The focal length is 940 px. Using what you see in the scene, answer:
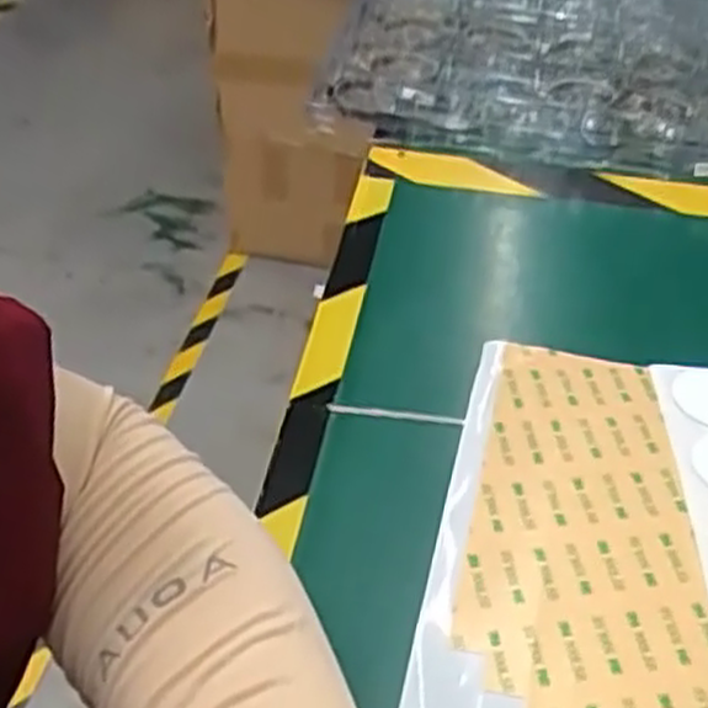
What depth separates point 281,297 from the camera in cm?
188.6

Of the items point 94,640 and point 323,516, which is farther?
point 323,516

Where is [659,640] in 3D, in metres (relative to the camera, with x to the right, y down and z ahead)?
(0.108, 0.101, 0.312)

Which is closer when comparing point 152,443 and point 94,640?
point 94,640

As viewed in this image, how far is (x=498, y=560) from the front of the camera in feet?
1.126

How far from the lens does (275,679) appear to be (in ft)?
0.789

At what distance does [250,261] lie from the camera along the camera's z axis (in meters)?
1.956

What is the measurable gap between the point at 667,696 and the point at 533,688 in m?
0.046

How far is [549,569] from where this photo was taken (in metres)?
0.341

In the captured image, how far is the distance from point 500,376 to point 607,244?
19.7cm

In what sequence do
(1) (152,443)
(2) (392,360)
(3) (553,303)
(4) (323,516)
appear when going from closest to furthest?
(1) (152,443), (4) (323,516), (2) (392,360), (3) (553,303)

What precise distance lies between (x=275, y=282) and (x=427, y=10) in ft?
3.929

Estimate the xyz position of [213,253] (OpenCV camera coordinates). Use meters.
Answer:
(-0.273, -0.192, 2.019)

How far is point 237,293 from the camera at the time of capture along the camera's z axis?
6.265ft

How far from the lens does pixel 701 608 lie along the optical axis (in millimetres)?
323

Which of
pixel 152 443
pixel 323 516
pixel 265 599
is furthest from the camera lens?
pixel 323 516

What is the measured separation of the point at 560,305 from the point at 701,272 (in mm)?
89

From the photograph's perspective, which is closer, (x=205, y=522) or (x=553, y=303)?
(x=205, y=522)

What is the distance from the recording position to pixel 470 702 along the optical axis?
0.957 feet

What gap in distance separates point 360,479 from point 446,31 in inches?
16.92

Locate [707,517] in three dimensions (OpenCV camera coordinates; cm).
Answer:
(14.4, 6.5, 36.2)

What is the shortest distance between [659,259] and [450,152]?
147 millimetres

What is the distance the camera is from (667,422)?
0.412m
